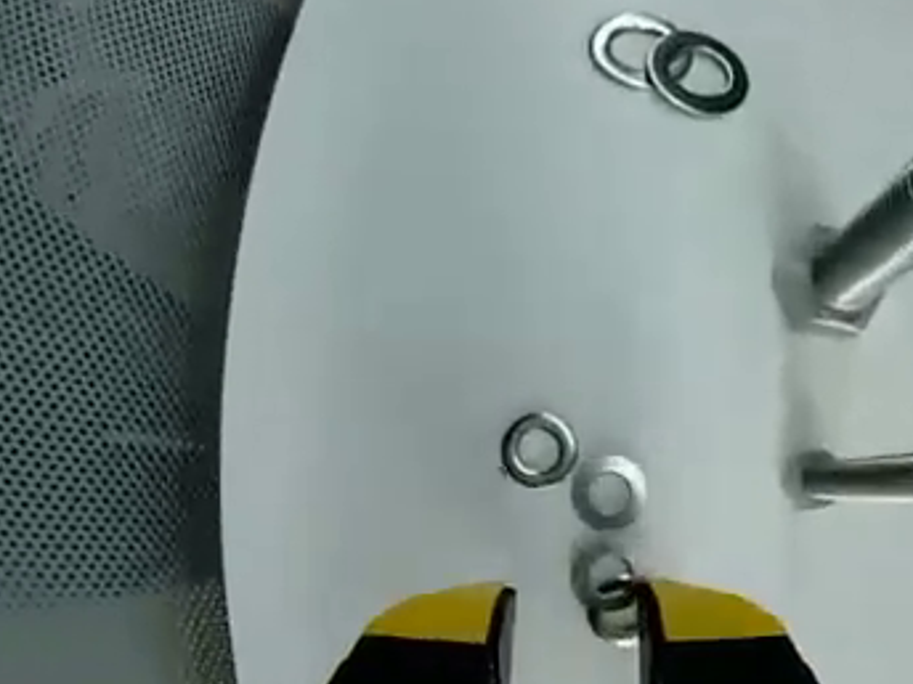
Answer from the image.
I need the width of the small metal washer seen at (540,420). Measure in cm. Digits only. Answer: 2.0
